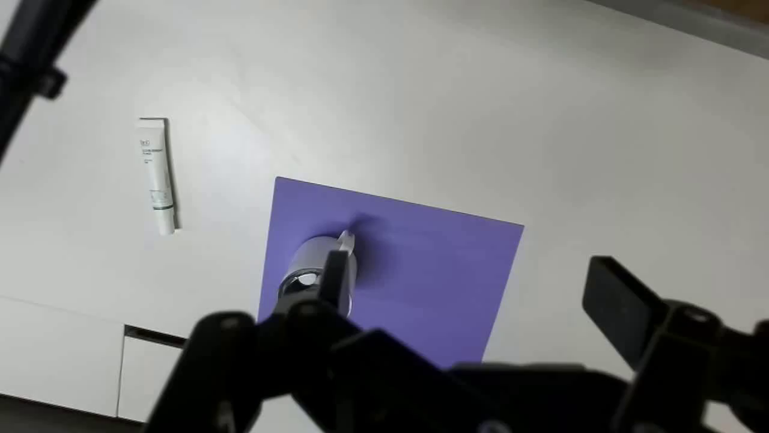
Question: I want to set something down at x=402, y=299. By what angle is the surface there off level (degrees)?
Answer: 0 degrees

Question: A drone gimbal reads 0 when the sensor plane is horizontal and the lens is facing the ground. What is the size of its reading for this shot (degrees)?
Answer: 20 degrees

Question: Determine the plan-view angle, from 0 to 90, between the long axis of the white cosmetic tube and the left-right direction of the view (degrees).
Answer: 89 degrees

